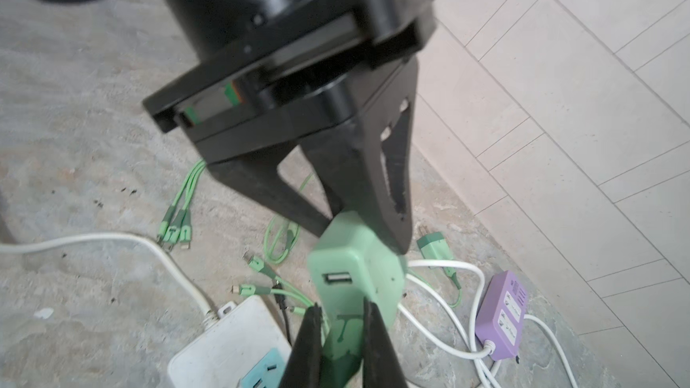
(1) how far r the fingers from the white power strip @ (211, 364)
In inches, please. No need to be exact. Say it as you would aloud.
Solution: Seven inches.
